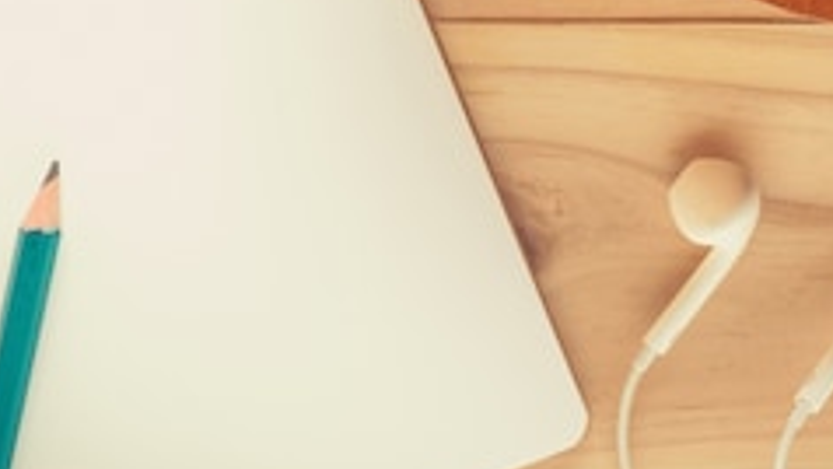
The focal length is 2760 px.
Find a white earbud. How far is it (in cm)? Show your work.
Pixel: (708, 225)
Endpoints: (663, 355), (729, 162)
Span in pixels = √((729 − 663)² + (355 − 162)²) = 204 px
Actual span ≈ 3.8 cm
Depth = focal length × actual span ÷ span in pixels = 2760 × 3.8 ÷ 204 = 51.4 cm
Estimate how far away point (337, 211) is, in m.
0.522
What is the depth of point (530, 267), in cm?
52.8
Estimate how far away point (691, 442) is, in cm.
53.1
